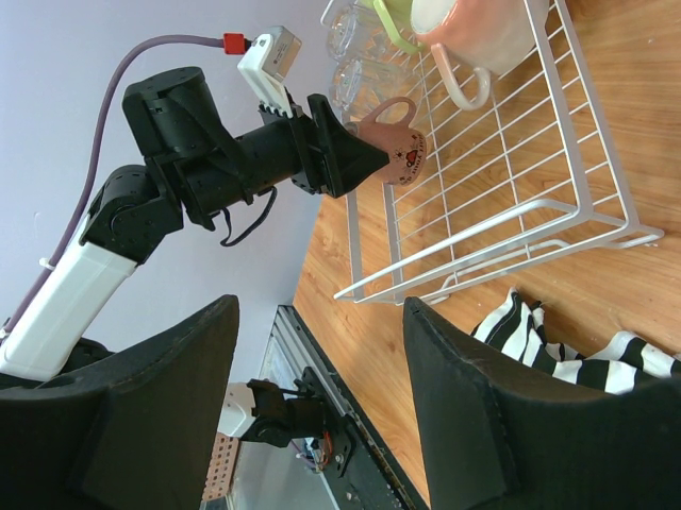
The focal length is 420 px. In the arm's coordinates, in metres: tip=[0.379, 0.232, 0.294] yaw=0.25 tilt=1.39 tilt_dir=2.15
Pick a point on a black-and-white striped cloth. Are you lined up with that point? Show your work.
Black-and-white striped cloth: at (630, 361)
Spot straight below the gripper: (677, 348)
Offset right in the picture ~ -0.027 m
Offset up in the picture ~ -0.009 m
Picture right, in the arm's axes = (cos(yaw), sin(yaw)) = (cos(0.25), sin(0.25)) = (0.969, 0.247)
Picture up, in the arm's axes = (-sin(yaw), cos(yaw)) = (-0.247, 0.969)
Move = offset right * picture right + offset up * picture up = -0.027 * (0.969, 0.247) + (-0.009) * (-0.247, 0.969) = (-0.024, -0.015) m
New position = tip + move = (0.379, 0.232) + (-0.024, -0.015) = (0.355, 0.217) m
Distance to move = sqrt((-0.024)**2 + (-0.015)**2) = 0.028 m
Lined up (within 0.02 m)? 0.028 >= 0.02, so no
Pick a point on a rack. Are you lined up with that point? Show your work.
Rack: at (521, 188)
Spot straight below the gripper: (677, 348)
Offset right in the picture ~ -0.095 m
Offset up in the picture ~ 0.166 m
Picture right, in the arm's axes = (cos(yaw), sin(yaw)) = (cos(0.25), sin(0.25)) = (0.969, 0.247)
Picture up, in the arm's axes = (-sin(yaw), cos(yaw)) = (-0.247, 0.969)
Move = offset right * picture right + offset up * picture up = -0.095 * (0.969, 0.247) + 0.166 * (-0.247, 0.969) = (-0.133, 0.137) m
New position = tip + move = (0.379, 0.232) + (-0.133, 0.137) = (0.246, 0.369) m
Distance to move = sqrt((-0.133)**2 + 0.137**2) = 0.191 m
Lined up (within 0.02 m)? 0.191 >= 0.02, so no
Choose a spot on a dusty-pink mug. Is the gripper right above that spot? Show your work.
Dusty-pink mug: at (402, 142)
Spot straight below the gripper: (677, 348)
Offset right in the picture ~ -0.179 m
Offset up in the picture ~ 0.239 m
Picture right, in the arm's axes = (cos(yaw), sin(yaw)) = (cos(0.25), sin(0.25)) = (0.969, 0.247)
Picture up, in the arm's axes = (-sin(yaw), cos(yaw)) = (-0.247, 0.969)
Move = offset right * picture right + offset up * picture up = -0.179 * (0.969, 0.247) + 0.239 * (-0.247, 0.969) = (-0.232, 0.187) m
New position = tip + move = (0.379, 0.232) + (-0.232, 0.187) = (0.147, 0.419) m
Distance to move = sqrt((-0.232)**2 + 0.187**2) = 0.298 m
Lined up (within 0.02 m)? 0.298 >= 0.02, so no
